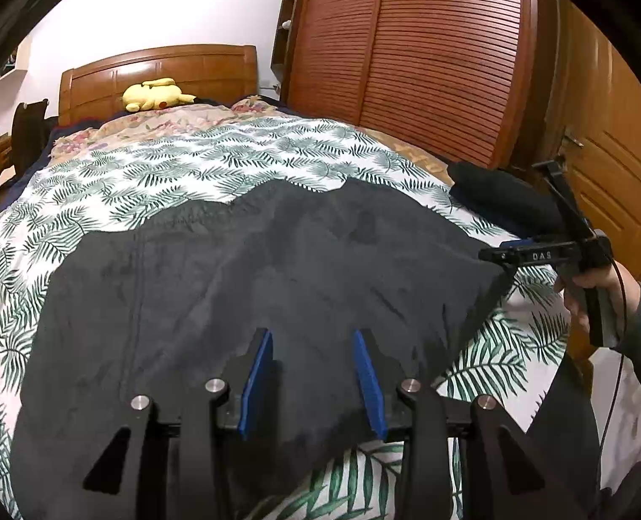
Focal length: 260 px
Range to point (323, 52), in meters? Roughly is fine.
That's 1.12 meters.
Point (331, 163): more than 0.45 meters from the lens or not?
Yes
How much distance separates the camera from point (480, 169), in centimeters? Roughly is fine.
It's 43 centimeters away.
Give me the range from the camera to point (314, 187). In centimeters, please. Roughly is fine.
49 centimeters, roughly.
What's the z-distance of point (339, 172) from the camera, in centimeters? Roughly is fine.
Close to 58 centimeters.
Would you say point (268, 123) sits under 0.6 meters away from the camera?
No
